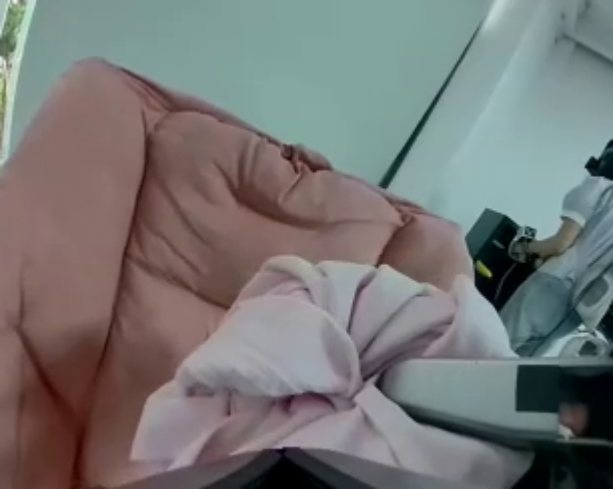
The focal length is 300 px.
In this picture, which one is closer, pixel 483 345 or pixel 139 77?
pixel 483 345

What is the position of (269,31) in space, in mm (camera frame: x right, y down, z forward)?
(-79, -540, 708)

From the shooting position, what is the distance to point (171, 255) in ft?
1.135

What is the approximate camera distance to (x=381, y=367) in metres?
0.130

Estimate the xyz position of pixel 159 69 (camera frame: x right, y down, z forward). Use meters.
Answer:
(-0.292, -0.378, 0.565)

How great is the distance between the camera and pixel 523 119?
212.3cm

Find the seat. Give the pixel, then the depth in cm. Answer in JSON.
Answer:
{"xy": [111, 241], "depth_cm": 29.9}

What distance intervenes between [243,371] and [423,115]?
1.841 meters

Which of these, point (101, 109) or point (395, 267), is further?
point (395, 267)

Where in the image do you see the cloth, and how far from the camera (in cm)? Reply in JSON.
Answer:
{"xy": [313, 343], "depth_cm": 12.1}

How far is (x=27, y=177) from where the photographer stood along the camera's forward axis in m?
0.217

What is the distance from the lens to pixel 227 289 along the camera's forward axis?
0.381m

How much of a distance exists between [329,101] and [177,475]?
1.141 meters

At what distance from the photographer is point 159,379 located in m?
0.322

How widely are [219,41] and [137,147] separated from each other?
18.17 inches

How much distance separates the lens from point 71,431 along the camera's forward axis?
0.240 metres

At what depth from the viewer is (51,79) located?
406 mm

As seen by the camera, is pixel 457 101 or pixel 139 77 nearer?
pixel 139 77

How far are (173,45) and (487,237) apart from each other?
1827mm

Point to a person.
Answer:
(601, 231)
